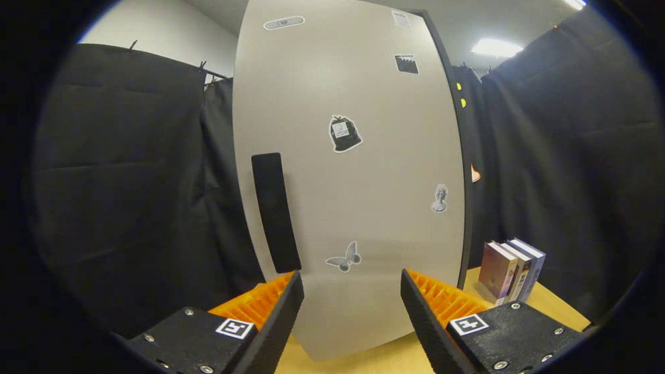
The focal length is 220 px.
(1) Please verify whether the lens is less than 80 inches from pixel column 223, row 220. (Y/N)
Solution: Y
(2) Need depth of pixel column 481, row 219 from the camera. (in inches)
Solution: 39.4
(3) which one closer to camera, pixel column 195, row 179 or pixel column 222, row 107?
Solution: pixel column 195, row 179
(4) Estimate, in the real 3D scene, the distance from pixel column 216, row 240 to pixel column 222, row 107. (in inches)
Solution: 33.4
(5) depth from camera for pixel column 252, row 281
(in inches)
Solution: 37.4
